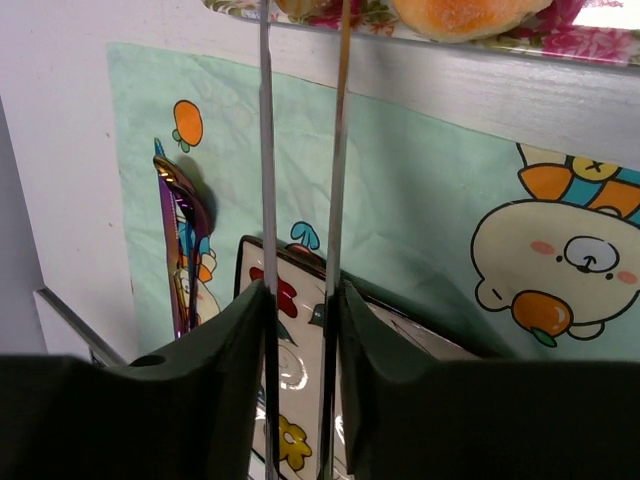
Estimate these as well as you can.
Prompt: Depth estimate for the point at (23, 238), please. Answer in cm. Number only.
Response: 63.0

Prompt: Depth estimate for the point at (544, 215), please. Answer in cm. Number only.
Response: 17.0

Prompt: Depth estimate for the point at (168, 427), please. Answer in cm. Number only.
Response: 5.5

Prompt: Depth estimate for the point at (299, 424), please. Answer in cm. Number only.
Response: 31.3

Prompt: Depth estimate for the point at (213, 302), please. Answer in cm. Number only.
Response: 34.8

